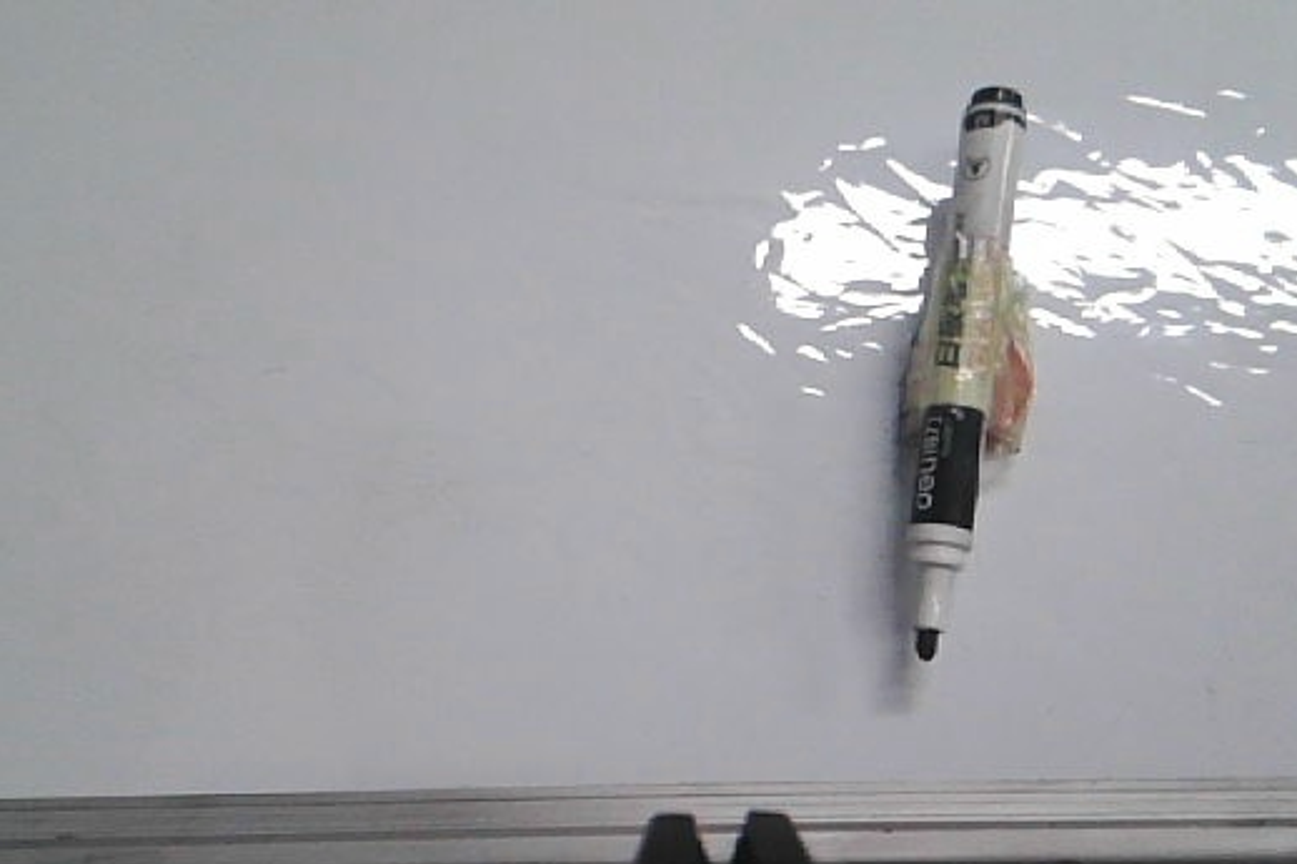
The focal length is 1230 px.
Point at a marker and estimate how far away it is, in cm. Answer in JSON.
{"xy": [947, 381], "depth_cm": 27.5}
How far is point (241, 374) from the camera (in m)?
0.300
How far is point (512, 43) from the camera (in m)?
0.321
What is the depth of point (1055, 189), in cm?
31.6
